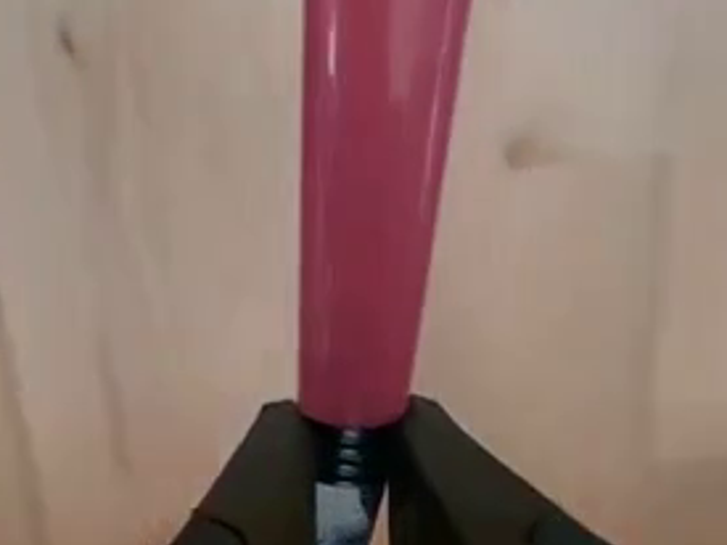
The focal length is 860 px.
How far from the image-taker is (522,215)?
0.802 feet

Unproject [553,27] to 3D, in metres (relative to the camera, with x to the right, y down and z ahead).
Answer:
(0.047, -0.062, 0.229)

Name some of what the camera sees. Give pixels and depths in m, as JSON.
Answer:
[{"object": "pink-handled utensil", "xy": [374, 133], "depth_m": 0.088}]

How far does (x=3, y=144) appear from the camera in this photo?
213 mm

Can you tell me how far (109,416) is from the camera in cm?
24.2

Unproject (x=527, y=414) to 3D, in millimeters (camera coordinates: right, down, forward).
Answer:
(48, 43, 265)

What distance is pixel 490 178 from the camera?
0.785 feet

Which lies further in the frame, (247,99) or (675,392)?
(675,392)

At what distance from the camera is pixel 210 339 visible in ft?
0.79

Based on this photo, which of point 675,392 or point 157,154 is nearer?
point 157,154

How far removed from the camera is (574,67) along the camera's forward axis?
23.4cm

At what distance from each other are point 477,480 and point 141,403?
0.18 meters

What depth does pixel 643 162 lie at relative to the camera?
24.6cm

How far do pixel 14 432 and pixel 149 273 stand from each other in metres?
0.06

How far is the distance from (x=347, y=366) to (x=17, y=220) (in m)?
0.15

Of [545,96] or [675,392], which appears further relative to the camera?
[675,392]

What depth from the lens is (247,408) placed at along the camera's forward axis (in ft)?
0.81

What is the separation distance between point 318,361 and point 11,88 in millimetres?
150
